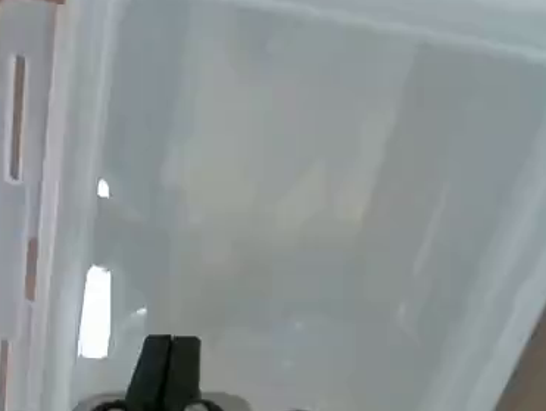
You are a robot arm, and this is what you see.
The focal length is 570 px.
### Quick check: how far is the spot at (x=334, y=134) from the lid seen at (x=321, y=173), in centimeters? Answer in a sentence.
The segment joining the spot at (x=334, y=134) and the lid seen at (x=321, y=173) has a length of 1.9 centimetres.

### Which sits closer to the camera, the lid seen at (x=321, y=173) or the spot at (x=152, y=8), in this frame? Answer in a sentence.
For the lid seen at (x=321, y=173) versus the spot at (x=152, y=8), closer to the camera is the spot at (x=152, y=8).

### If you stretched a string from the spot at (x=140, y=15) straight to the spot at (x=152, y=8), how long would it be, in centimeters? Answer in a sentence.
From the spot at (x=140, y=15) to the spot at (x=152, y=8) it is 0.6 centimetres.

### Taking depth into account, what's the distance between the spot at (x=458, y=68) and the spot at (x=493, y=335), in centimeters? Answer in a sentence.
Measured point to point, the spot at (x=458, y=68) and the spot at (x=493, y=335) are 11.6 centimetres apart.

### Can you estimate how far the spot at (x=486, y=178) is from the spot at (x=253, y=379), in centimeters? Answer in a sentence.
The distance of the spot at (x=253, y=379) from the spot at (x=486, y=178) is about 15.1 centimetres.

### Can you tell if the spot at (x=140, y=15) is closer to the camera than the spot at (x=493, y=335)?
Yes

